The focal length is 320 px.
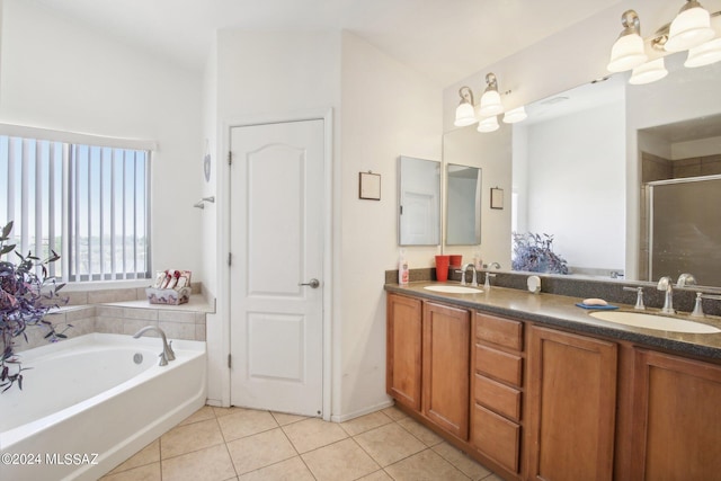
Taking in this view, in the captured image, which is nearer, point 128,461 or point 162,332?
point 128,461

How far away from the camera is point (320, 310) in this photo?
2188mm

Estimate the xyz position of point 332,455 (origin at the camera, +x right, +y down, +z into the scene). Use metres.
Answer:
(-0.16, 1.23, 1.82)

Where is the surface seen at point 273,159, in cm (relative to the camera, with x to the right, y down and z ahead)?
(-61, -57, 224)

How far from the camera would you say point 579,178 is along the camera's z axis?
75.4 inches

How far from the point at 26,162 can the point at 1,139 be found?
193 millimetres

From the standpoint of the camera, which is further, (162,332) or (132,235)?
(132,235)

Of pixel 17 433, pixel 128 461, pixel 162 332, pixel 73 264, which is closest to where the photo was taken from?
pixel 17 433

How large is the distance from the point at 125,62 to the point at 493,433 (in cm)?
381

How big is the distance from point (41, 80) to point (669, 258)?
416cm

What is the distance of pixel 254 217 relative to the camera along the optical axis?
2.27 metres

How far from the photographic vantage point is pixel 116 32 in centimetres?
253

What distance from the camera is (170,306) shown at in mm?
2492

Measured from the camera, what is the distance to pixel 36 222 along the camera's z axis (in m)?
2.41

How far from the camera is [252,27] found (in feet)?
7.18

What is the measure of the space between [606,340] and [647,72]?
1381mm

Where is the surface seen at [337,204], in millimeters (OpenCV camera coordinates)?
(-156, -243, 2152)

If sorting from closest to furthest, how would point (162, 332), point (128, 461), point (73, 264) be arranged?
point (128, 461)
point (162, 332)
point (73, 264)

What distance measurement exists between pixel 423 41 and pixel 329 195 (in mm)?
1229

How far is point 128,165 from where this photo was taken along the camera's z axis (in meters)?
2.79

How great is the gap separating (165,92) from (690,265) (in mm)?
3875

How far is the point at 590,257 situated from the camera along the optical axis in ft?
6.05

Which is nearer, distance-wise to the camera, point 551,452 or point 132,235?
point 551,452
